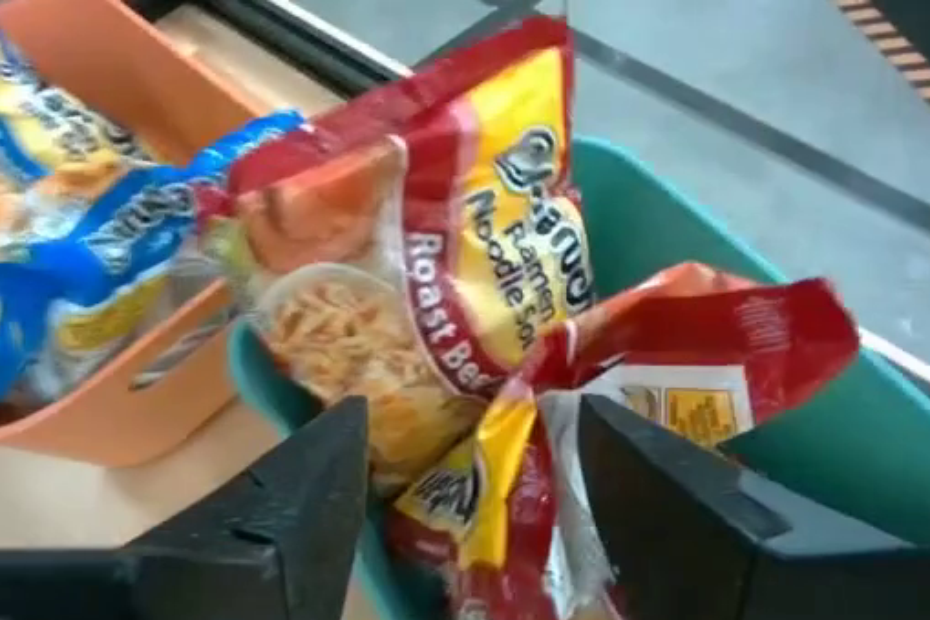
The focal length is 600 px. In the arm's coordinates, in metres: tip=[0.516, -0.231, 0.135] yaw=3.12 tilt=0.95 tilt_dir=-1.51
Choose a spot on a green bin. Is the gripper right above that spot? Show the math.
Green bin: pixel (874, 478)
Going straight down, the gripper lands at: (488, 431)
Offset right in the image ≈ 0.094 m
Offset up in the image ≈ 0.005 m (measured parallel to the ground, though from here the point appears below the landing spot)
Image right, in the arm's axes = (cos(yaw), sin(yaw)) = (cos(3.12), sin(3.12)) = (-1.000, 0.022)
Image up, in the arm's axes = (-sin(yaw), cos(yaw)) = (-0.022, -1.000)
Move = offset right × image right + offset up × image up = 0.094 × (-1.000, 0.022) + 0.005 × (-0.022, -1.000) = (-0.094, -0.003) m
New position = tip + move = (0.516, -0.231) + (-0.094, -0.003) = (0.422, -0.234) m
Distance to move = √((-0.094)² + (-0.003)²) = 0.094 m
Lined up (within 0.02 m)? 0.094 ≥ 0.02, so no
